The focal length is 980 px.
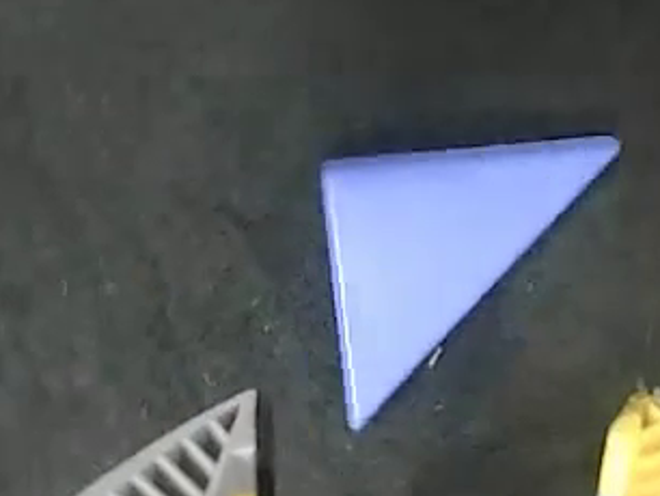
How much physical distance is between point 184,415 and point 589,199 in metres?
0.08

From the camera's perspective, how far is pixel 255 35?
0.15m

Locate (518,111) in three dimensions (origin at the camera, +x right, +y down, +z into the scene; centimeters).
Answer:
(3.0, -2.2, 15.7)

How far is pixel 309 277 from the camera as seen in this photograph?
16.8cm

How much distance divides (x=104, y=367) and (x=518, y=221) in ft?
0.26

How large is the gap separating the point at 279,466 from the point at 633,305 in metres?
0.07

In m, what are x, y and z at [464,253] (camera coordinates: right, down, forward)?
(0.020, 0.001, 0.147)

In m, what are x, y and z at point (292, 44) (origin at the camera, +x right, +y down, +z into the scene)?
(-0.006, -0.032, 0.155)

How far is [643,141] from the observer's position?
0.516ft

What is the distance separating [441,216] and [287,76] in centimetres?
3.4

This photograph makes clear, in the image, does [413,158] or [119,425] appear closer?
[413,158]

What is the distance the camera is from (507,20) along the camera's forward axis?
0.15 m

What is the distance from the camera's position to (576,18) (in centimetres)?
15.2

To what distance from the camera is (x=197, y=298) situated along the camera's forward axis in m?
0.17

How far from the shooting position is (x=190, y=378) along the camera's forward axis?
0.574 ft

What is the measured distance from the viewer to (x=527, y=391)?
17.3 cm

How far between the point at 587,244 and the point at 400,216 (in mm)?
37

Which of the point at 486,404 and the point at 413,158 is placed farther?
the point at 486,404

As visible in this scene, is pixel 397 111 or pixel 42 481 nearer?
pixel 397 111

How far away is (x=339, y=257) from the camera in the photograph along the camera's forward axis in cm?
14.7

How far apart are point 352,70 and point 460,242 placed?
33 millimetres
